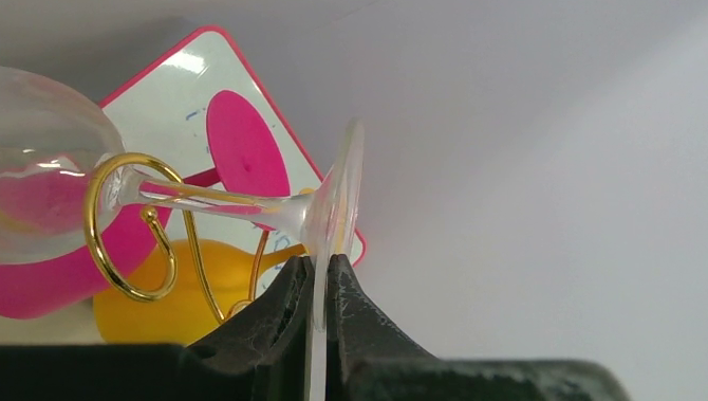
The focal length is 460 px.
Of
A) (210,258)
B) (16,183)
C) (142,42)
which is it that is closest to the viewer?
(16,183)

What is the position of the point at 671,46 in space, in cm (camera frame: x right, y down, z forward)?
(42.3, -20.6, 60.0)

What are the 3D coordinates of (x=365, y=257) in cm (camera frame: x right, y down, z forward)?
(1.7, 9.0, 72.5)

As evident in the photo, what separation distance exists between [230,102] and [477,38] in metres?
0.510

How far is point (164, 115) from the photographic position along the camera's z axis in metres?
0.482

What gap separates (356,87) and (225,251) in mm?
427

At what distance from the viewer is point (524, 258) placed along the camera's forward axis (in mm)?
685

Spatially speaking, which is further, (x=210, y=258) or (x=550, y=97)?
(x=550, y=97)

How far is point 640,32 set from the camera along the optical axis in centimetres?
60.4

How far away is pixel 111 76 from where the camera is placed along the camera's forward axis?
58.3 cm

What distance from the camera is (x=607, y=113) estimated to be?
2.070 feet

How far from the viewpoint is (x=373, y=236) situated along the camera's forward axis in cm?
71.8

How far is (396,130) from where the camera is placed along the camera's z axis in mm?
686

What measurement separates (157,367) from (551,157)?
0.693m

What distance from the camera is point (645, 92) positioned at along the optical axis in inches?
24.29

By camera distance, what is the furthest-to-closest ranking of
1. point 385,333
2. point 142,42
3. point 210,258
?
point 142,42 → point 210,258 → point 385,333

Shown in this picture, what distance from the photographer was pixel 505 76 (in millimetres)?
646

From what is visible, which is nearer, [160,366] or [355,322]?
[160,366]

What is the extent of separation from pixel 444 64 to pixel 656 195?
351mm

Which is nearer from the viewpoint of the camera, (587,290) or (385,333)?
(385,333)

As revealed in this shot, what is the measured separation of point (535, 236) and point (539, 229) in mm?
13

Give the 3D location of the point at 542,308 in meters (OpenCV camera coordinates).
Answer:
(0.284, 0.162, 0.692)

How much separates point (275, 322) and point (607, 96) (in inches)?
26.48
